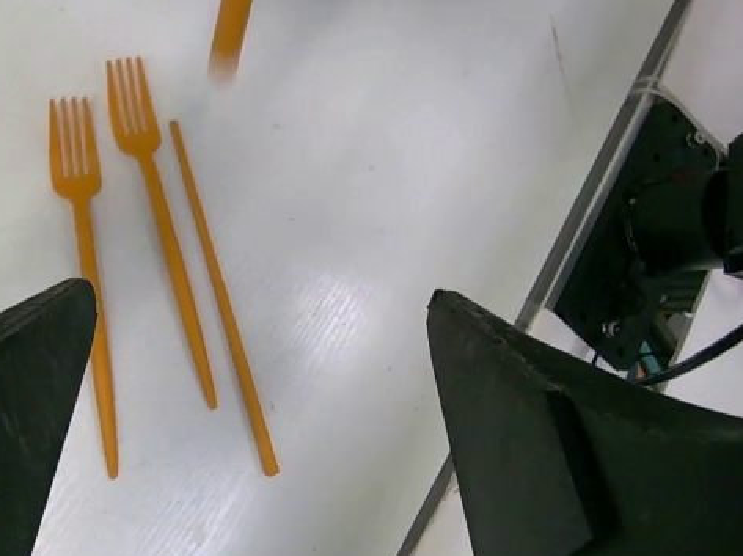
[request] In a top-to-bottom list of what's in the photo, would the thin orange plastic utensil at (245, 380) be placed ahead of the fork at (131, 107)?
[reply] no
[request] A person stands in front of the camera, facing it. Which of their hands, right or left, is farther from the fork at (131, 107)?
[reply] left
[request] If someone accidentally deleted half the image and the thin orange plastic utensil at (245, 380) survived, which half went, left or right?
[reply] right
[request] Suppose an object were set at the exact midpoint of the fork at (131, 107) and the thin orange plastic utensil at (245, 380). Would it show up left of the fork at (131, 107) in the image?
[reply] no
